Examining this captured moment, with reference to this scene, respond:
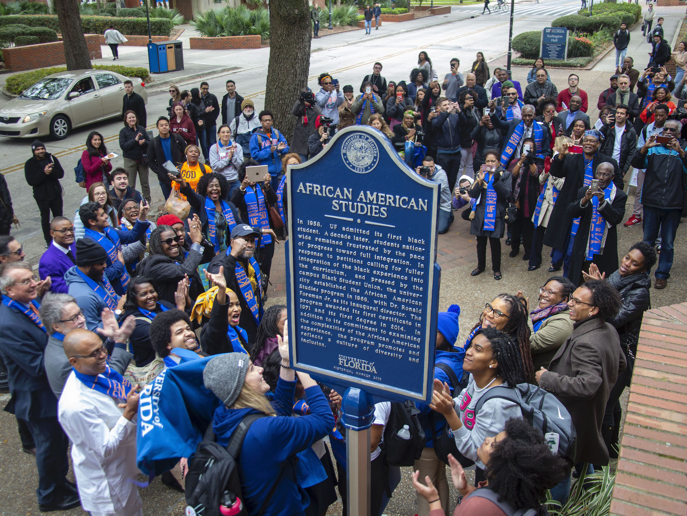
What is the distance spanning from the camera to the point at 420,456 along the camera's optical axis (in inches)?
141

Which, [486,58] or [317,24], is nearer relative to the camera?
[486,58]

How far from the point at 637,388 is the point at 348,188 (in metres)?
2.36

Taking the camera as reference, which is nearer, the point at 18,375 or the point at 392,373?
the point at 392,373

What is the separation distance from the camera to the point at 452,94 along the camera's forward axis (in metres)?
14.2

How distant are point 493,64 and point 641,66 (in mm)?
5763

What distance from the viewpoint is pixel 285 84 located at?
38.4ft

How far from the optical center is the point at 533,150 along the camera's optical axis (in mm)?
7974

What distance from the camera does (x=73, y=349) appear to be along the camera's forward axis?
3518 mm

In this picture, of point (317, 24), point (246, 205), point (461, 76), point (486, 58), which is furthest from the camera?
point (317, 24)

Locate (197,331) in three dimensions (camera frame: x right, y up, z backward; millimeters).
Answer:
(-1690, -847, -6602)

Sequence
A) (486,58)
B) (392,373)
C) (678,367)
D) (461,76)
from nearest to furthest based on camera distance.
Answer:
(392,373) < (678,367) < (461,76) < (486,58)

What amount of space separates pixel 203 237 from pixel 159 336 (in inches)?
121

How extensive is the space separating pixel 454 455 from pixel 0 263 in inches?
164

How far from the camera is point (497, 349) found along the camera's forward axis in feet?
11.1

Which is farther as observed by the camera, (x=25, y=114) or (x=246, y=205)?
(x=25, y=114)

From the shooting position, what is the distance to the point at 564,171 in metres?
7.13

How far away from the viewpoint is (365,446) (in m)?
3.19

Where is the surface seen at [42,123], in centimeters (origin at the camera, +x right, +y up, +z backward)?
(-791, 351, -1501)

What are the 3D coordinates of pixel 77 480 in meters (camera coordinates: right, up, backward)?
(-1.68, -1.40, -3.60)

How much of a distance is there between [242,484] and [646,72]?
1341cm

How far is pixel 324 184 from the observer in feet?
10.1

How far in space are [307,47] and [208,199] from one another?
6.02 metres
